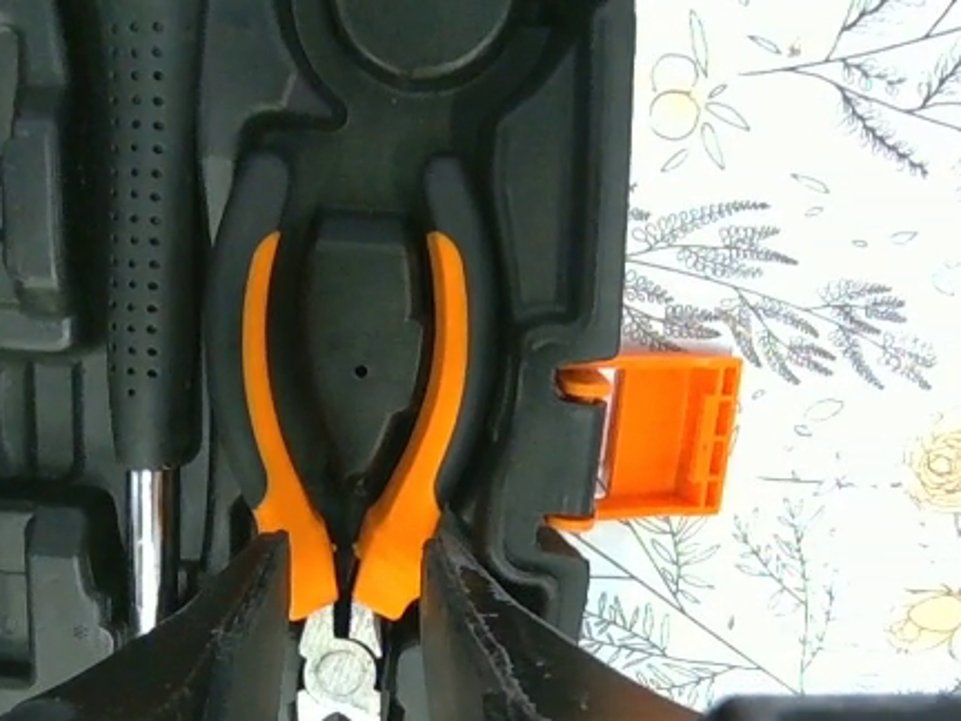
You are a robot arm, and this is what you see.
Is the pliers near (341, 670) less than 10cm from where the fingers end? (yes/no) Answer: Yes.
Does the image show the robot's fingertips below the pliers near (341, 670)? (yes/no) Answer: No.
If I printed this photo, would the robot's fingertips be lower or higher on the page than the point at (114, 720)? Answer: Higher.
